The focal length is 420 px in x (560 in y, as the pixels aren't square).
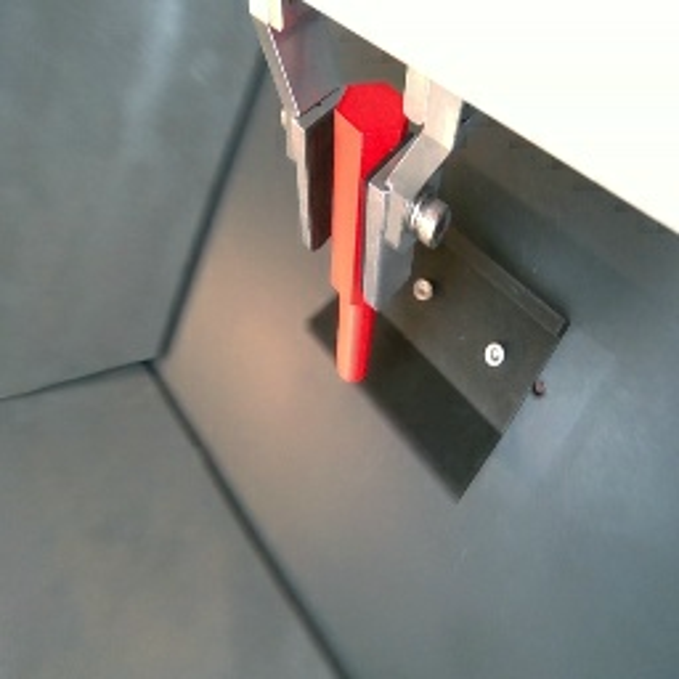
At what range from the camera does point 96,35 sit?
1.008 feet

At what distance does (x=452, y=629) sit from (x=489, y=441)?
0.095 metres

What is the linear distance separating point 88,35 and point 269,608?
34.9 centimetres

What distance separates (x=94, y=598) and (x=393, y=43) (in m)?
0.356

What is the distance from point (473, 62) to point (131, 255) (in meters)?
0.354

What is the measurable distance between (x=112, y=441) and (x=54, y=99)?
0.215 metres

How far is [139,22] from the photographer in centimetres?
30.7

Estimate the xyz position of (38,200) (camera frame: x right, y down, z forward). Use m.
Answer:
(-0.242, -0.086, 0.338)

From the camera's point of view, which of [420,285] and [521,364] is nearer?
[521,364]

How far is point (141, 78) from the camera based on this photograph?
1.044 feet

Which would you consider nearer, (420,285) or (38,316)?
(420,285)

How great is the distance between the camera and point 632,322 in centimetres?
20.4

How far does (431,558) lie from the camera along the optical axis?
25.9cm

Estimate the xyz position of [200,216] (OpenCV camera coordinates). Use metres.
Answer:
(-0.114, -0.079, 0.356)

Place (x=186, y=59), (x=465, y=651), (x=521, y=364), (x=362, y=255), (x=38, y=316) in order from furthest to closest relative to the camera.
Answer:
(x=38, y=316) > (x=186, y=59) > (x=465, y=651) > (x=521, y=364) > (x=362, y=255)

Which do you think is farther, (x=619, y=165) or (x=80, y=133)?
(x=80, y=133)

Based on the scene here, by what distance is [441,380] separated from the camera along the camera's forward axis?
0.245 meters

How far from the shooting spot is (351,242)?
0.461ft

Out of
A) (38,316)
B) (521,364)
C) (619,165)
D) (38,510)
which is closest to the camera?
(619,165)

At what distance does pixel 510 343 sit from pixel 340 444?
0.411 ft

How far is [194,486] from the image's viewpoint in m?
0.350

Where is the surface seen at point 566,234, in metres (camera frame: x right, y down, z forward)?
(0.125, -0.042, 0.219)

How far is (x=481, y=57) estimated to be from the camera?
0.067m
